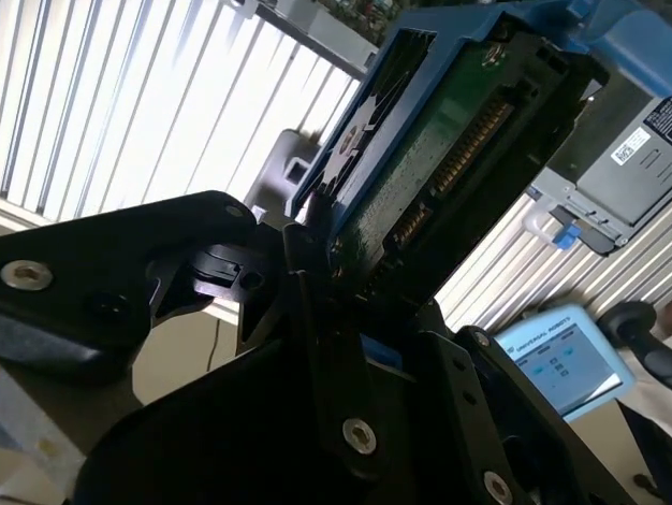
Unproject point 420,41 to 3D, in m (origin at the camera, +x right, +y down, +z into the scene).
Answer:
(0.027, -0.068, 0.136)

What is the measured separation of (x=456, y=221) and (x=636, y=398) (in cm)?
95.2

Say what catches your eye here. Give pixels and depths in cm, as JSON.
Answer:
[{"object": "disk", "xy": [441, 134], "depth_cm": 10.1}]

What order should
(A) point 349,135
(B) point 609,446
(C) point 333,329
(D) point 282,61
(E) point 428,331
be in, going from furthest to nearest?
(B) point 609,446 → (D) point 282,61 → (A) point 349,135 → (E) point 428,331 → (C) point 333,329

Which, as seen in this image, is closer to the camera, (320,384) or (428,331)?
(320,384)

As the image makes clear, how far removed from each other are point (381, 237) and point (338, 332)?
1.21 inches

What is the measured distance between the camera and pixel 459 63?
10.5 centimetres

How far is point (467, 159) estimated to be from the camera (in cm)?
9.5

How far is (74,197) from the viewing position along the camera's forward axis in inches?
19.53

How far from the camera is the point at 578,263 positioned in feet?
1.792

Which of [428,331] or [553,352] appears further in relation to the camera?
[553,352]

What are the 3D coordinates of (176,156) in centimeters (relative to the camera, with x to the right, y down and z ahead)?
(-17.8, -10.7, 47.1)

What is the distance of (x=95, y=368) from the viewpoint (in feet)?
0.211

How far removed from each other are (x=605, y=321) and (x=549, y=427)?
601mm

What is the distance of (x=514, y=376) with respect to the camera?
11.0 centimetres

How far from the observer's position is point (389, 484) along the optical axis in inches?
2.76

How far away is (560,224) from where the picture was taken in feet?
1.187

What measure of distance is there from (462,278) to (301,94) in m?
0.304
